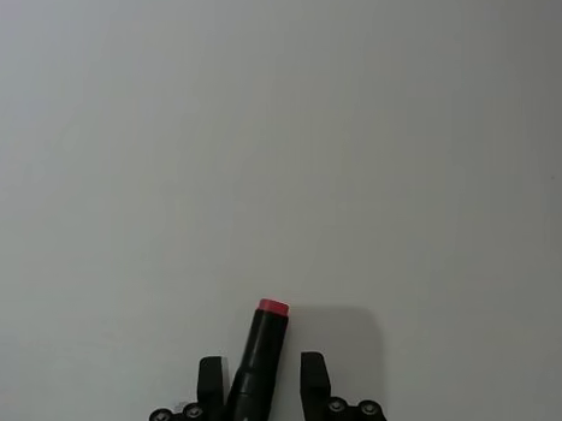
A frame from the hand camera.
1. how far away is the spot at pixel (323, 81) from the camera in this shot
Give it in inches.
It's roughly 10.3 inches from the lens.
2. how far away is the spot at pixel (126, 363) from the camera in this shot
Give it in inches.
It's roughly 7.3 inches from the lens.
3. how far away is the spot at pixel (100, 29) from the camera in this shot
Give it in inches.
It's roughly 10.1 inches from the lens.
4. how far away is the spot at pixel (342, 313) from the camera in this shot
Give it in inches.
It's roughly 8.2 inches from the lens.
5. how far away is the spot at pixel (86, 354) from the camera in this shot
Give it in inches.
It's roughly 7.3 inches from the lens.
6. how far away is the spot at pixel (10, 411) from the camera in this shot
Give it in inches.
It's roughly 6.8 inches from the lens.
